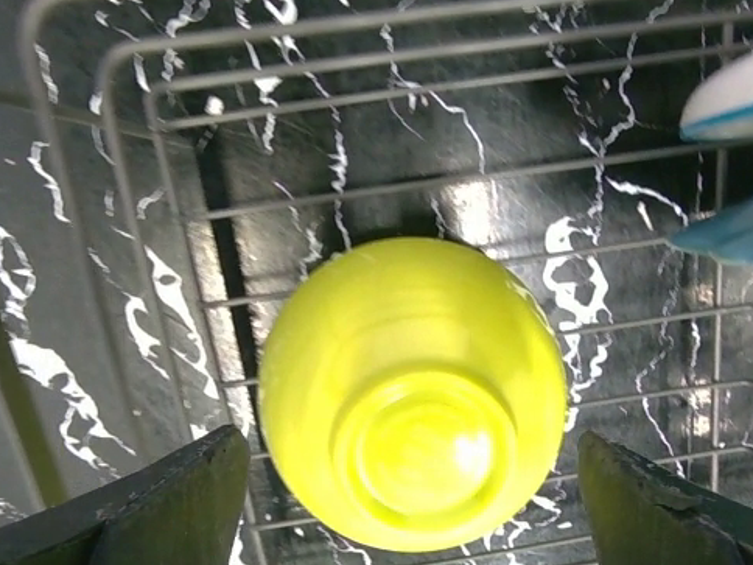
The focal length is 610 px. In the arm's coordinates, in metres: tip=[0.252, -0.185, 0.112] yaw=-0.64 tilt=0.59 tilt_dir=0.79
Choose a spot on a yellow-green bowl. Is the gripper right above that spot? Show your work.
Yellow-green bowl: at (413, 391)
Where the gripper would land: (410, 415)
Error right in the picture ≈ 0.000 m
Error up in the picture ≈ 0.006 m
Picture right, in the arm's axes = (cos(yaw), sin(yaw)) = (cos(-0.64), sin(-0.64)) = (0.802, -0.597)
Picture up, in the arm's axes = (-sin(yaw), cos(yaw)) = (0.597, 0.802)
Move = error right × picture right + error up × picture up = 0.000 × (0.802, -0.597) + 0.006 × (0.597, 0.802) = (0.004, 0.005) m
Target = tip + move = (0.252, -0.185) + (0.004, 0.005) = (0.256, -0.180) m
Distance to move = √(0.004² + 0.005²) = 0.006 m
Lined up (within 0.02 m)? 0.006 < 0.02, so yes
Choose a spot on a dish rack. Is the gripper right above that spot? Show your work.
Dish rack: at (679, 375)
Where the gripper would land: (410, 415)
Error right in the picture ≈ 0.123 m
Error up in the picture ≈ -0.017 m (measured parallel to the ground, though from here the point appears above the landing spot)
Picture right, in the arm's axes = (cos(yaw), sin(yaw)) = (cos(-0.64), sin(-0.64)) = (0.802, -0.597)
Picture up, in the arm's axes = (-sin(yaw), cos(yaw)) = (0.597, 0.802)
Move = error right × picture right + error up × picture up = 0.123 × (0.802, -0.597) + (-0.017) × (0.597, 0.802) = (0.088, -0.087) m
Target = tip + move = (0.252, -0.185) + (0.088, -0.087) = (0.340, -0.272) m
Distance to move = √(0.088² + (-0.087)²) = 0.124 m
Lined up (within 0.02 m)? 0.124 ≥ 0.02, so no
